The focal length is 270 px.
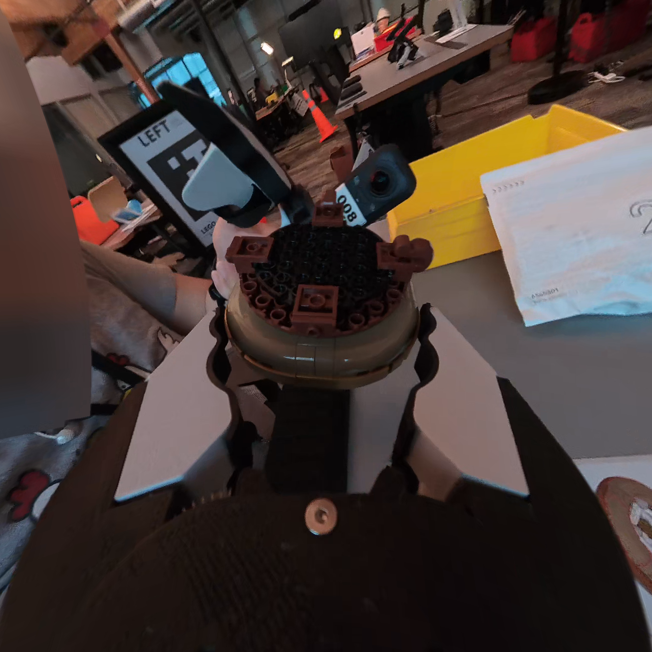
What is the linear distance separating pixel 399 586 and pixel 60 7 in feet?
26.111

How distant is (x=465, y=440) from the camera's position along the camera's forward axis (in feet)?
0.221

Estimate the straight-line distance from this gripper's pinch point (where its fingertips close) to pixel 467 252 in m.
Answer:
0.364

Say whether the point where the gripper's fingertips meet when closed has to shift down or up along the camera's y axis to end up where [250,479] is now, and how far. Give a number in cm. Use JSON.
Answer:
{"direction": "down", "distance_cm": 4.6}

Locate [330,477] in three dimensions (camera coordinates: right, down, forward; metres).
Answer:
(0.005, 0.155, 0.280)

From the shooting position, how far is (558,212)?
1.011ft

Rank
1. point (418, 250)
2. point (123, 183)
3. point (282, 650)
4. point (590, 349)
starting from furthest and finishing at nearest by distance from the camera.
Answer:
point (123, 183) → point (590, 349) → point (418, 250) → point (282, 650)

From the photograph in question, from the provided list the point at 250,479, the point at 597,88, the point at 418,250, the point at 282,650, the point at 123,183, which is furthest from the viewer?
the point at 123,183

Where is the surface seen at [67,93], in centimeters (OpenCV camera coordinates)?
(-452.3, -406.0, 477.8)

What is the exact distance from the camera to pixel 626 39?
235.2cm

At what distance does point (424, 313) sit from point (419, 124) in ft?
5.387

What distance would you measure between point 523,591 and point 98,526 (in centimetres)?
7.4

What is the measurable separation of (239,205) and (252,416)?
32.8 centimetres

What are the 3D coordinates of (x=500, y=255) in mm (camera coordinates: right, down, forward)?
(265, -107, 416)

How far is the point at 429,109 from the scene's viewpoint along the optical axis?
3.277m

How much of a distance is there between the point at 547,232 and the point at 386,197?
211 mm

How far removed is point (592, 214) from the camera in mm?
294

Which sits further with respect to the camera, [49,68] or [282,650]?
[49,68]

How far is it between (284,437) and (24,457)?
237mm

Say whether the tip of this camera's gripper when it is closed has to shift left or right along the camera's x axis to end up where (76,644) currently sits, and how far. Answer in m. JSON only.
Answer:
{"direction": "left", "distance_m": 0.033}

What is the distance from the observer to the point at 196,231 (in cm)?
71.2

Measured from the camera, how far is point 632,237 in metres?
0.273

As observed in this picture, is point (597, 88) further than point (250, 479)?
Yes

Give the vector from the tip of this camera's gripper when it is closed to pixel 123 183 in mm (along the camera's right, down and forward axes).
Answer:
(-2680, -1865, 3462)

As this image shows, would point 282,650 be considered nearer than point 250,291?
Yes

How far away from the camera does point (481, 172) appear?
1.678 feet

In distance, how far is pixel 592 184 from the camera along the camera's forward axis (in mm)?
304
